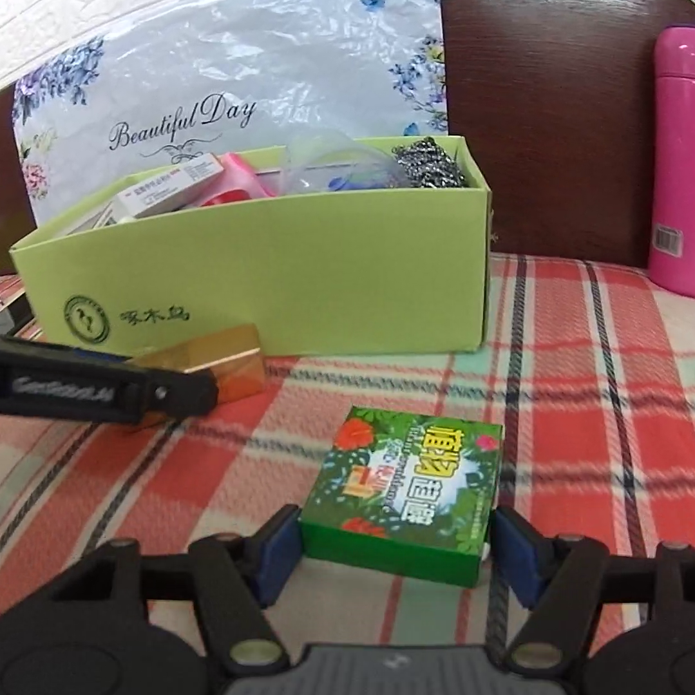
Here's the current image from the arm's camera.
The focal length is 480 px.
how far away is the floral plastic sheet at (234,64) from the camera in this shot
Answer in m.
0.309 m.

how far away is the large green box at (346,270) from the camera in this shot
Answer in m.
0.218 m.

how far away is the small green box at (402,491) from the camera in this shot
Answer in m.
0.137 m.

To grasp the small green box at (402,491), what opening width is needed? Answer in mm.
52 mm.

